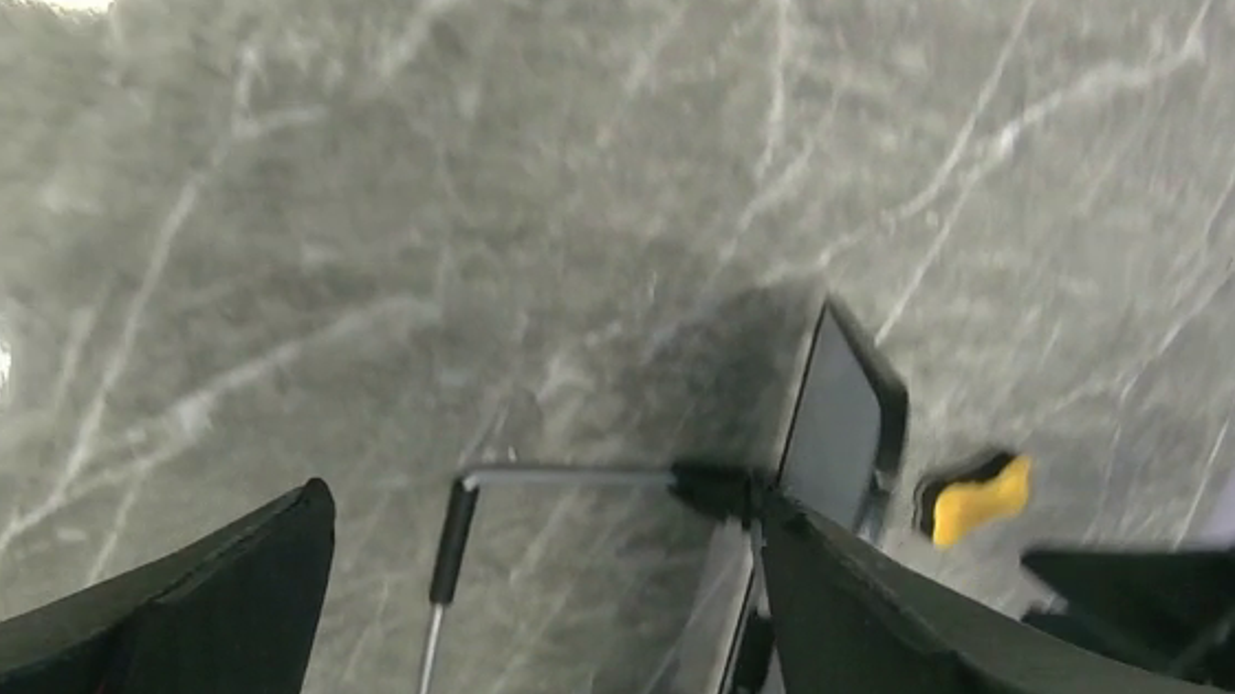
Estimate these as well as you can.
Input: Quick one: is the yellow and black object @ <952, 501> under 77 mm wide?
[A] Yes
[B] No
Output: [A] Yes
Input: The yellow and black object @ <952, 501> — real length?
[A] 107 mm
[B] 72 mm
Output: [B] 72 mm
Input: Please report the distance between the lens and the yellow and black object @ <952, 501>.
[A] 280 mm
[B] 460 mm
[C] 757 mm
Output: [B] 460 mm
